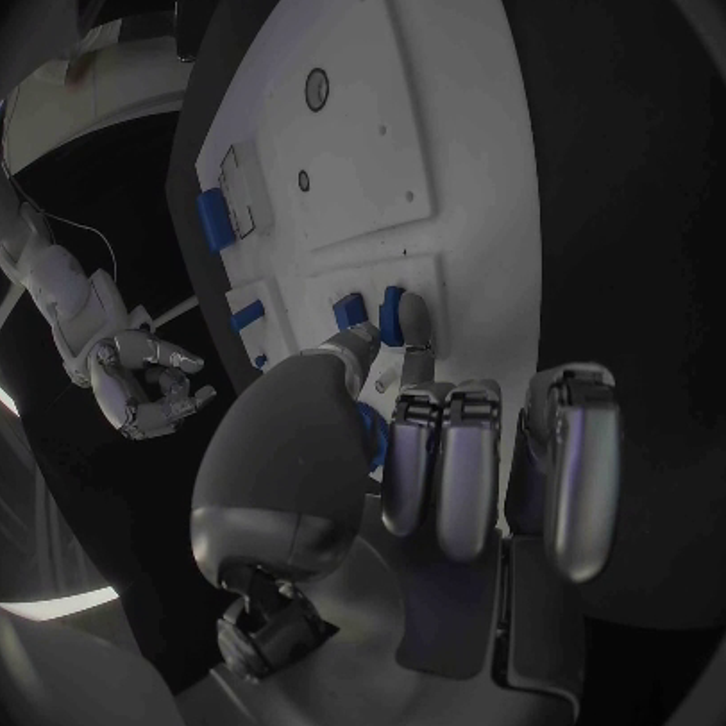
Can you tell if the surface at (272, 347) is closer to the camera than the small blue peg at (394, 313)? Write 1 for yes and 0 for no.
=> 0
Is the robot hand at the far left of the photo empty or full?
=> Empty
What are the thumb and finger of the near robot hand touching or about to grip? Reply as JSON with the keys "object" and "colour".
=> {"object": "small piece", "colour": "blue"}
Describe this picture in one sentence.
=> A robot hand with metallic grey fingers reaches over a white surface with pale boards and several blue pieces, while another robot hand hangs in the dark area at the left.
